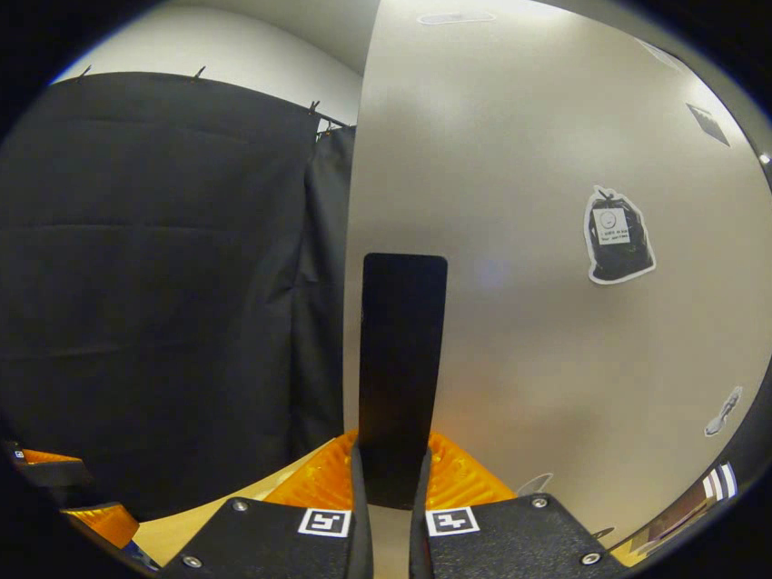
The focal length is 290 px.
[request] Depth-wise, the door or the handle: which comes first?
[reply] The handle.
[request] will need to grip the handle, how wide is it
[reply] 34mm.
[request] If you measured straight from the door near column 532, row 195 to the handle near column 400, row 332 with a ruler, what would you get?
[reply] 118mm.
